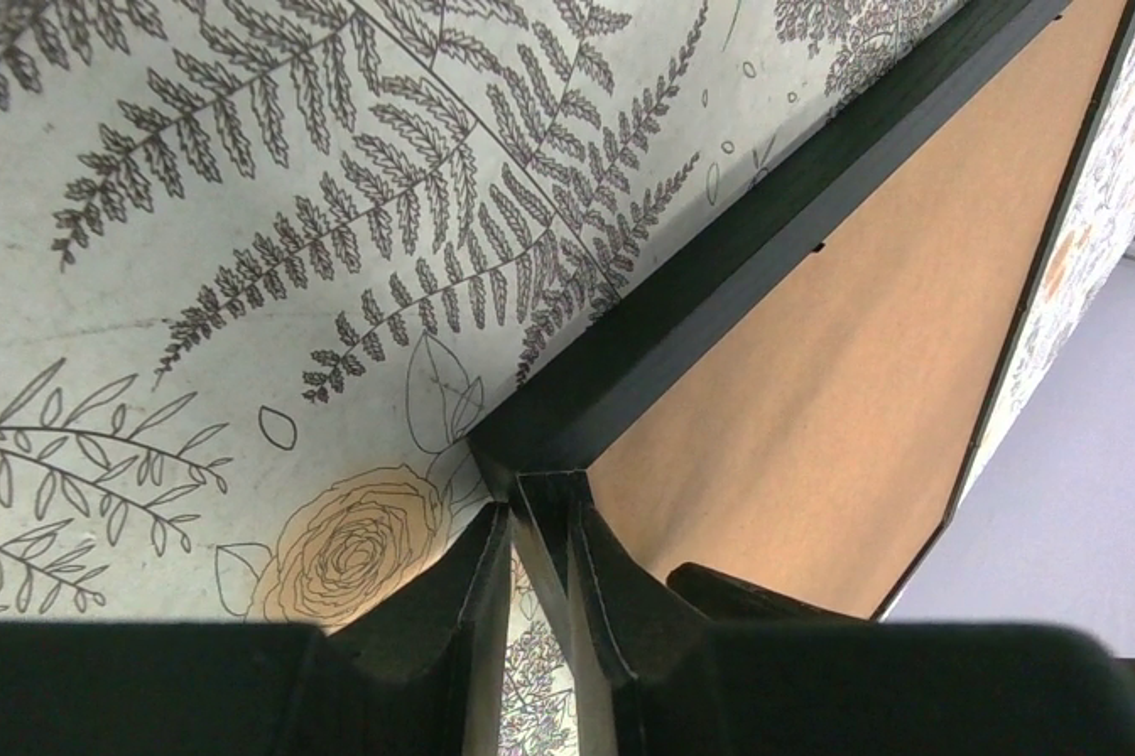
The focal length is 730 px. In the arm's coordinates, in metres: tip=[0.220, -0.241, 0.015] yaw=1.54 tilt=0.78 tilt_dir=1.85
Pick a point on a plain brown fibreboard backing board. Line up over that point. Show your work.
Plain brown fibreboard backing board: pixel (776, 480)
Going straight down, the gripper lands at: (509, 481)
Gap right in the picture ~ 0.104 m
Gap up in the picture ~ -0.057 m
Picture right, in the arm's axes = (cos(yaw), sin(yaw)) = (cos(1.54), sin(1.54)) = (0.031, 1.000)
Picture up, in the arm's axes = (-sin(yaw), cos(yaw)) = (-1.000, 0.031)
Move = gap right * picture right + gap up * picture up = 0.104 * (0.031, 1.000) + (-0.057) * (-1.000, 0.031) = (0.060, 0.102) m
Goal = tip + move = (0.220, -0.241) + (0.060, 0.102) = (0.280, -0.139) m
Length of the move = sqrt(0.060**2 + 0.102**2) = 0.118 m
Already lined up (within 0.02 m)? 0.118 >= 0.02, so no
